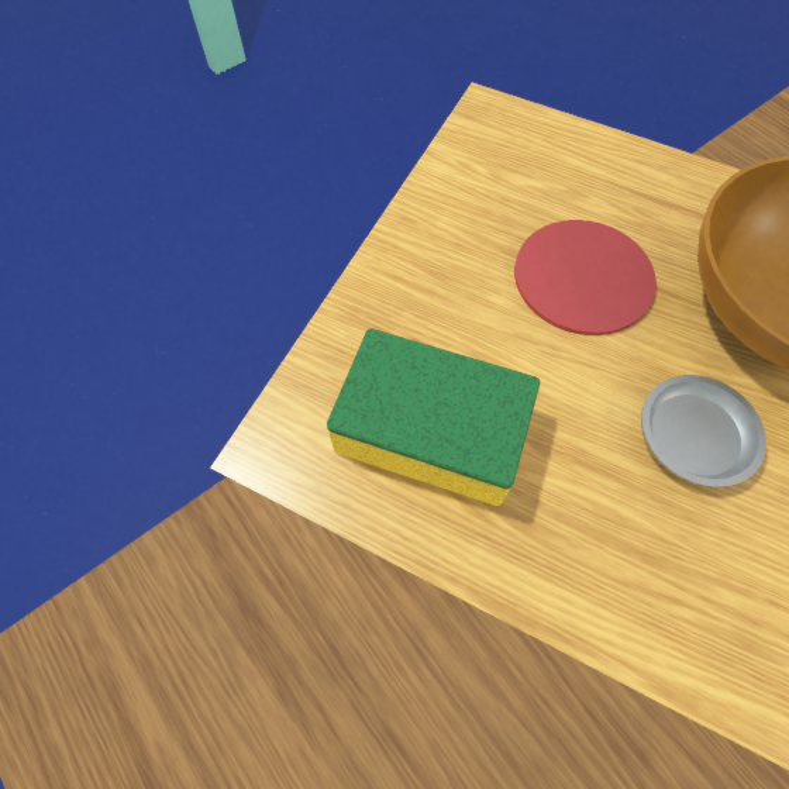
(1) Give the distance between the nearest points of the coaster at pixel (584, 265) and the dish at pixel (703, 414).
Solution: 4.5 cm.
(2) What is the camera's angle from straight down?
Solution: 26 deg.
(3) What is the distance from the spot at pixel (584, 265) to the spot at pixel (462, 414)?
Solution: 16.0 cm.
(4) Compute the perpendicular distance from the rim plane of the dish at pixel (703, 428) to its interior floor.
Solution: 0.9 cm.
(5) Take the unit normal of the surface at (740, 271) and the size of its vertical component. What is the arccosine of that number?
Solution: 9 deg.
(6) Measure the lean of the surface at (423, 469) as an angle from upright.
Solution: 0 deg.
